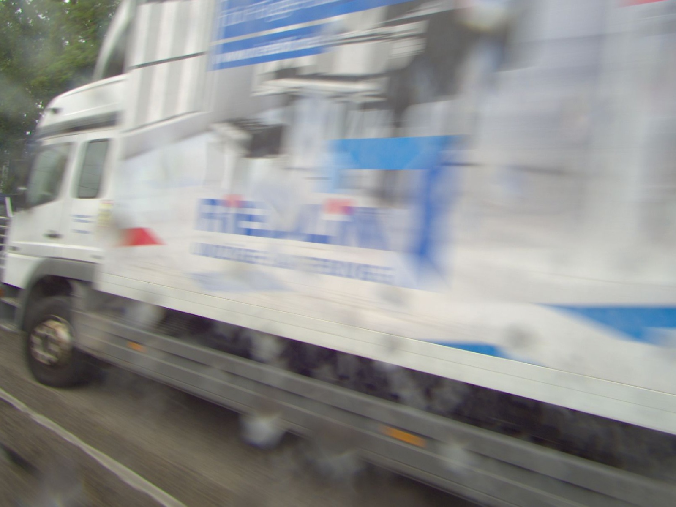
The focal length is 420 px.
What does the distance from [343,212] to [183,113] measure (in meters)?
1.59

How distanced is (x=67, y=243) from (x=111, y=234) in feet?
3.25

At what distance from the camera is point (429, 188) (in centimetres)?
218

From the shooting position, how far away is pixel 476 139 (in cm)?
207

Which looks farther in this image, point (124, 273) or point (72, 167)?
point (72, 167)

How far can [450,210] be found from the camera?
6.98 ft

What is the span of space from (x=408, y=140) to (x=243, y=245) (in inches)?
47.9

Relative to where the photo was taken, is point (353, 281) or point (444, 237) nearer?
point (444, 237)

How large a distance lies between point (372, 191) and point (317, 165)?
0.42 meters

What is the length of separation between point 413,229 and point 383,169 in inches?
14.6

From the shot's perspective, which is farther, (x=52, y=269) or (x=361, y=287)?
(x=52, y=269)

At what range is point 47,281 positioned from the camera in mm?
4496

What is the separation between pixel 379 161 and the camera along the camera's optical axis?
7.60 ft

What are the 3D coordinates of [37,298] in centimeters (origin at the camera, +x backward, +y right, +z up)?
(-456, -324, -47)

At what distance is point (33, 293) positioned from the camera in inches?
176

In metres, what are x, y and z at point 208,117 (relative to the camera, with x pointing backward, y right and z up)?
(-3.05, -0.93, 0.94)

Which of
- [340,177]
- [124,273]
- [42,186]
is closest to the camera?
[340,177]

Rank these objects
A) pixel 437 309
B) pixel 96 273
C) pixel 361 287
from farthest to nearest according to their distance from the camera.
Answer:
pixel 96 273, pixel 361 287, pixel 437 309

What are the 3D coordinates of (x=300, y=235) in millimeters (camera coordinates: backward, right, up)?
(-2563, -227, 106)

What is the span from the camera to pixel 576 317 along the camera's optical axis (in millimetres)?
1795

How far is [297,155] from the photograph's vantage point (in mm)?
2582

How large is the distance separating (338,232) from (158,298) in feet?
5.12

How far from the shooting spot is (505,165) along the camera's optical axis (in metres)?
2.00
